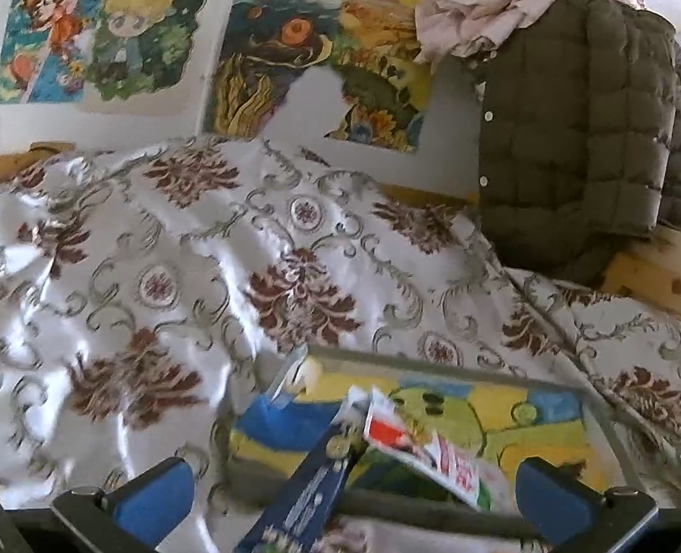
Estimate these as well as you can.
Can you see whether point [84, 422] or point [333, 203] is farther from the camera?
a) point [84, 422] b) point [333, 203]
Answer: b
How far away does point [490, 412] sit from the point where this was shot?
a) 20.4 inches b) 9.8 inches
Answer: a
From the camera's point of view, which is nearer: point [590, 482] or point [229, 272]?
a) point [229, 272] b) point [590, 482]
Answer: b
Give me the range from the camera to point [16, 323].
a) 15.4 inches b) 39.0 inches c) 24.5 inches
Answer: a
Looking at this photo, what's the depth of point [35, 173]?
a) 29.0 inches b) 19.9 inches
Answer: a
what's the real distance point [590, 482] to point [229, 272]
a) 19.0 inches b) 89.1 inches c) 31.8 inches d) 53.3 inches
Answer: a
